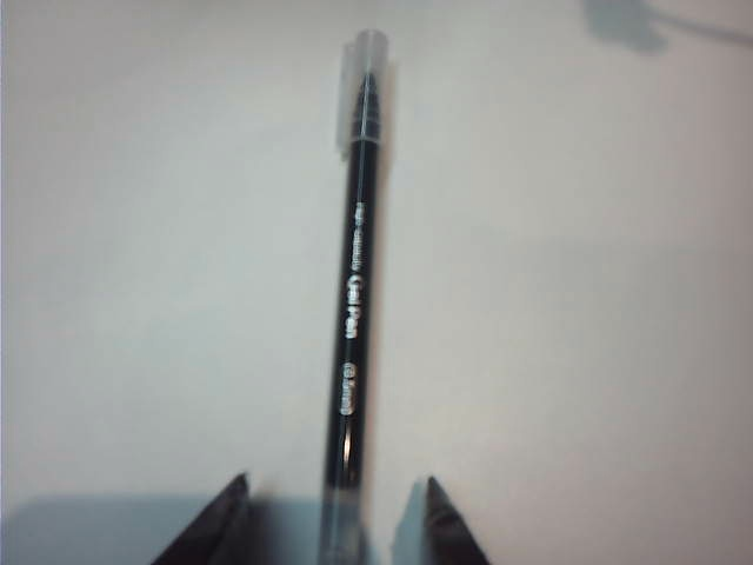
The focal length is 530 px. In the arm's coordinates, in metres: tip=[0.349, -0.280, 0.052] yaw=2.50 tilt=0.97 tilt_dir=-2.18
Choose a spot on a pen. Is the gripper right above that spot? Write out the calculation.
Pen: at (355, 284)
Spot straight below the gripper: (341, 503)
Gap right in the picture ≈ 0.002 m
Gap up in the picture ≈ 0.046 m
Picture right, in the arm's axes = (cos(yaw), sin(yaw)) = (cos(2.50), sin(2.50)) = (-0.801, 0.598)
Picture up, in the arm's axes = (-sin(yaw), cos(yaw)) = (-0.598, -0.801)
Move = gap right × picture right + gap up × picture up = 0.002 × (-0.801, 0.598) + 0.046 × (-0.598, -0.801) = (-0.029, -0.036) m
Goal = tip + move = (0.349, -0.280) + (-0.029, -0.036) = (0.320, -0.316) m
Distance to move = √((-0.029)² + (-0.036)²) = 0.046 m
Lined up (within 0.02 m)? 0.046 ≥ 0.02, so no
